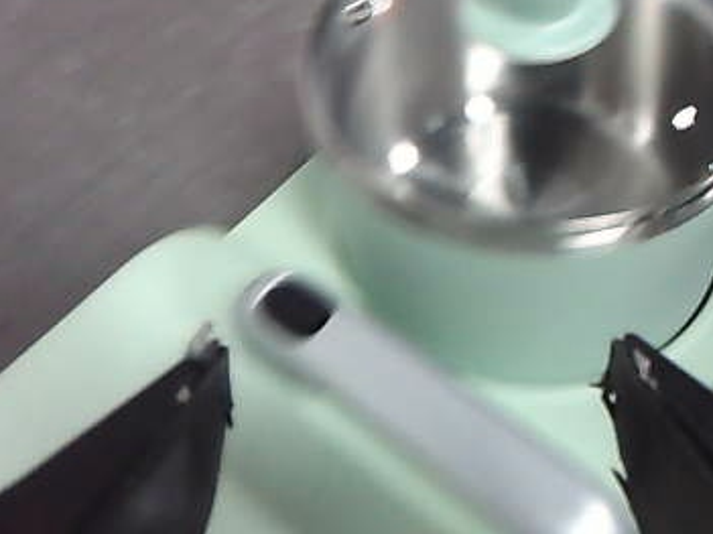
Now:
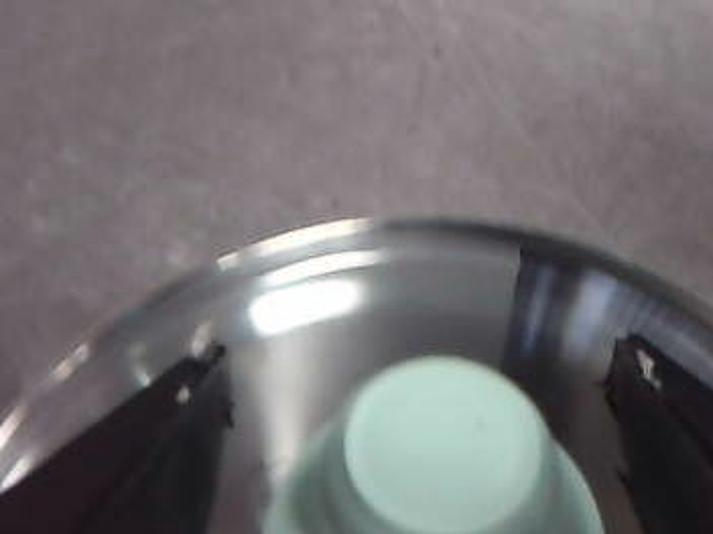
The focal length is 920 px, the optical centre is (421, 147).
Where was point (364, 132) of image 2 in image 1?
out of view
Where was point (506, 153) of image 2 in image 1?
out of view
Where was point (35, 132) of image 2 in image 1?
out of view
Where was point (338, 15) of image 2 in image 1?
out of view
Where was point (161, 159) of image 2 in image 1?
out of view
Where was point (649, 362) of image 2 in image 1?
on the gripper
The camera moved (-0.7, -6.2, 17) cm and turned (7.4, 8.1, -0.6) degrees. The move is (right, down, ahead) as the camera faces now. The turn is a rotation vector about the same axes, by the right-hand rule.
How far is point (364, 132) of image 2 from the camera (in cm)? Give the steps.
Match in image 1: out of view, so can't triangulate
Depth by eye ≈ 44.9 cm
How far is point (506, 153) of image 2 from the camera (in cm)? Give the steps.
Match in image 1: out of view, so can't triangulate
Depth by eye ≈ 44.1 cm
